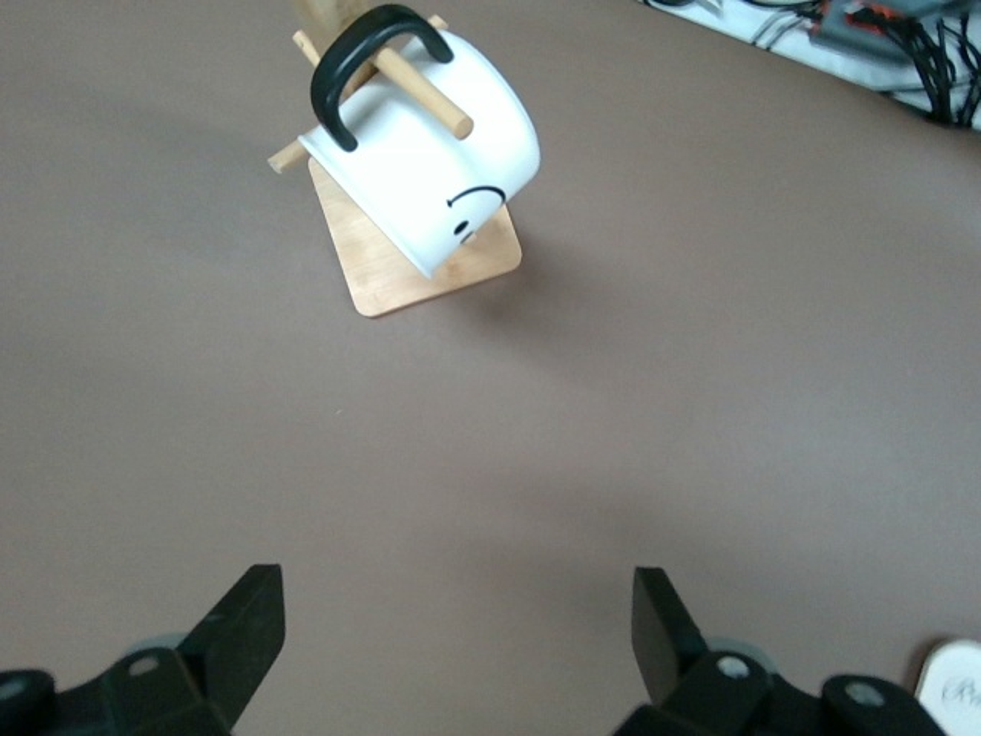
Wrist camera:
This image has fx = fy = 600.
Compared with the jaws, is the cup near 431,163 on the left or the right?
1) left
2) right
1
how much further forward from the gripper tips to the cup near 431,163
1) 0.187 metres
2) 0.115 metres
2
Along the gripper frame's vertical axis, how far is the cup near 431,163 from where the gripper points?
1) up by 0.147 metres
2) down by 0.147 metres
1
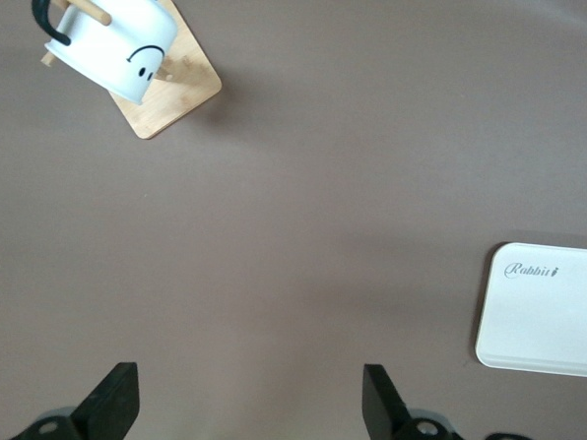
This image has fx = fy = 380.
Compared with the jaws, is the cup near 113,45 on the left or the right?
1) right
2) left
2
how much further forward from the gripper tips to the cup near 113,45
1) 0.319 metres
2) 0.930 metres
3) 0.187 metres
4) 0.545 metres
3
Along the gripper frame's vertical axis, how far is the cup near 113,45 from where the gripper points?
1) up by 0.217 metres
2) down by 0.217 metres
1
